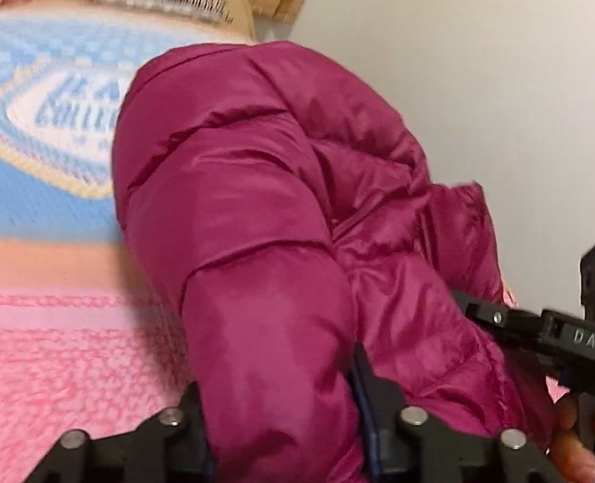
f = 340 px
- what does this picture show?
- A puffy magenta jacket held between black gripper jaws over a pink and blue cloth, with another black device and some fingers at the right edge.
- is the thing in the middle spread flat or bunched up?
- bunched up
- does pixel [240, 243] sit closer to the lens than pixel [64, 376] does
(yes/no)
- Yes.
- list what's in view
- A magenta puffer jacket, black gripper parts, part of a hand, a pink and blue patterned cloth and a pale wall.
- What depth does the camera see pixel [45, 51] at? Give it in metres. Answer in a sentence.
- It's roughly 0.388 m from the lens.
